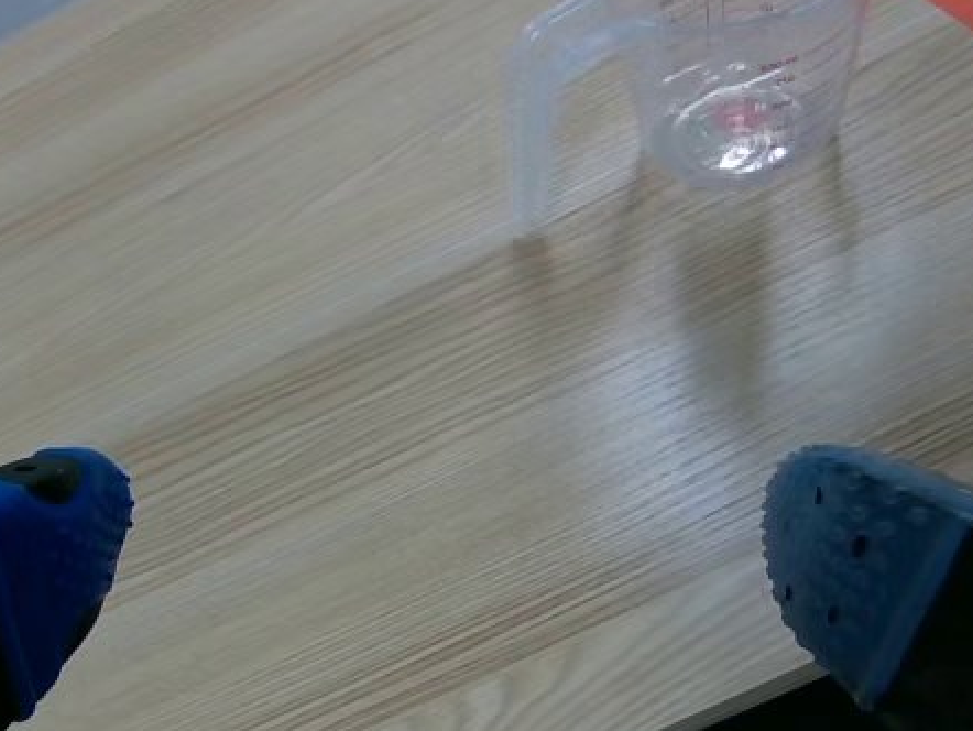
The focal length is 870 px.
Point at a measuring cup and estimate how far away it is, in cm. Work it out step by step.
Location: (707, 58)
Edges: (511, 67), (853, 67)
Apparent size = 853 - 511 = 342 px
True size ≈ 11.7 cm
Distance = focal length × true size / apparent size = 870 × 11.7 / 342 = 29.8 cm
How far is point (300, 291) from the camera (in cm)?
38.7
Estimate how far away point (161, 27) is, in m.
0.540
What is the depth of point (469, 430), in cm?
32.4
